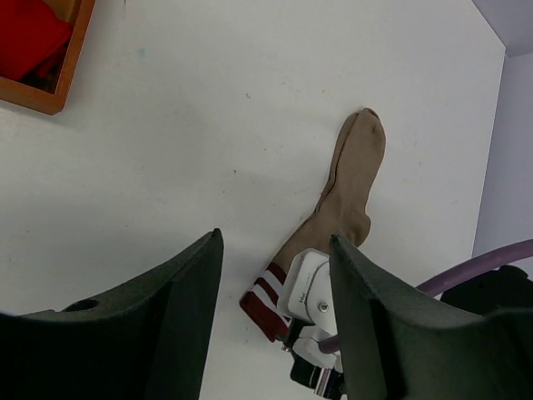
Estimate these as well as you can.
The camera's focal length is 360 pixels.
(1) From the jaws, how far left or right is the tan sock at x=350, y=192 in inches?
Solution: Right: 3.2 inches
(2) How far are the fingers' ends from the red sock at x=25, y=23 in inches?
Solution: 8.1 inches
(3) Distance from the jaw tips to the tan sock at x=350, y=192 along the approach axis in inches?
Solution: 8.6 inches
